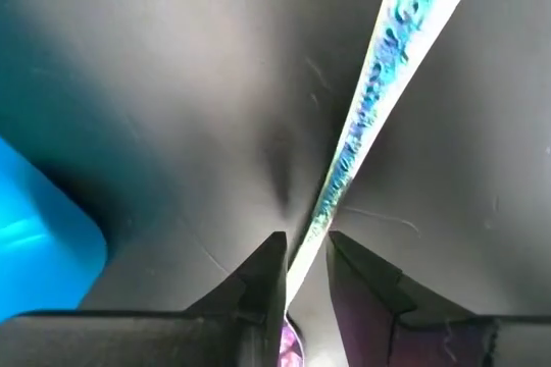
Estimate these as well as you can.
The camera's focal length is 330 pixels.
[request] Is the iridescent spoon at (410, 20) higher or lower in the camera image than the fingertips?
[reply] higher
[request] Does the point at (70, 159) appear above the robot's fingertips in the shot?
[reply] yes
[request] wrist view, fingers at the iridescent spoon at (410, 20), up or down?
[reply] up
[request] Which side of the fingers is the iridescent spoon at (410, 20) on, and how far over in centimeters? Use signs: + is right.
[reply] 2.9
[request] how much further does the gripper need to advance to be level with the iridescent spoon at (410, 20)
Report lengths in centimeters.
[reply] 0.8
